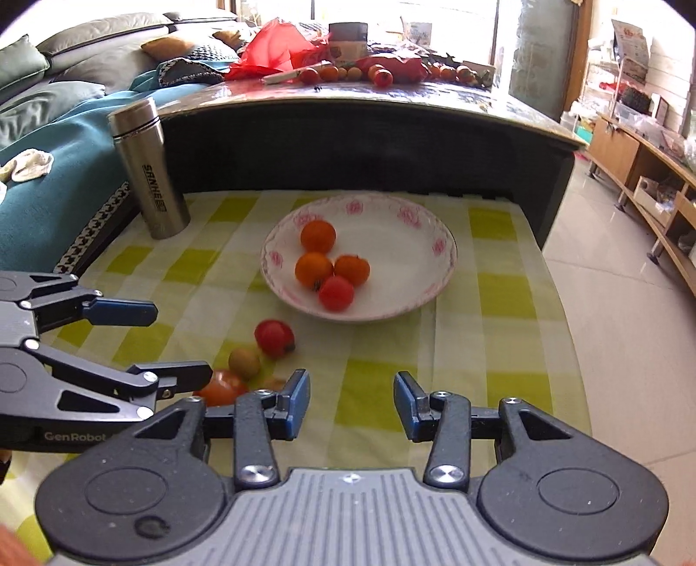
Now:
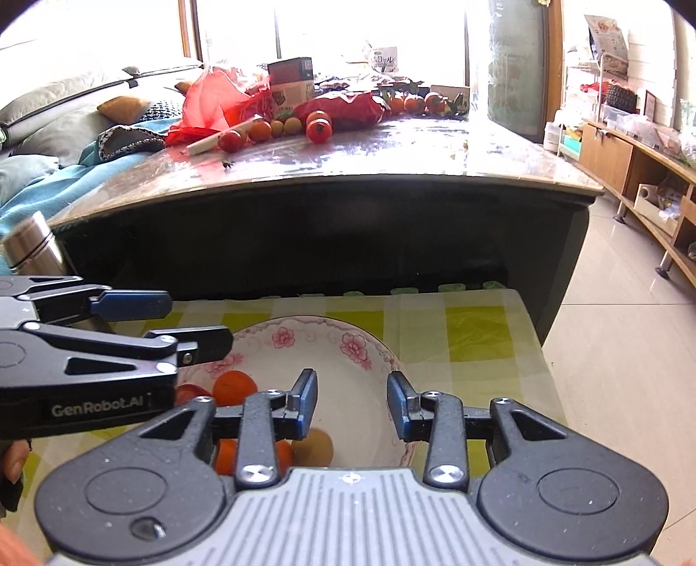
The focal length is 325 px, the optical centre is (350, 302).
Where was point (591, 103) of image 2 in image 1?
[607, 100]
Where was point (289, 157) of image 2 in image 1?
[366, 91]
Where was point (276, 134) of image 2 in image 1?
[340, 78]
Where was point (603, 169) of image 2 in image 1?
[609, 160]
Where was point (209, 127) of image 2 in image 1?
[274, 67]
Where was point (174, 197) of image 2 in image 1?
[279, 102]
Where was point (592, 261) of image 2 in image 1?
[588, 236]
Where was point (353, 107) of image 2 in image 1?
[406, 67]
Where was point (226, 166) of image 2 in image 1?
[317, 89]
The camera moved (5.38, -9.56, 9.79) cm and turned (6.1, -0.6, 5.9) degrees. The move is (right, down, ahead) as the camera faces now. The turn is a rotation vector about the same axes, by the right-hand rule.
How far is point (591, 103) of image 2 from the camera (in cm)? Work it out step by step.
Same point in image 1: (607, 100)
Lens distortion: too large to triangulate
Estimated depth: about 116.1 cm
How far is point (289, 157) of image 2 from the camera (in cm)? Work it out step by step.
Same point in image 1: (366, 91)
Lens distortion: too large to triangulate
Estimated depth: about 27.9 cm
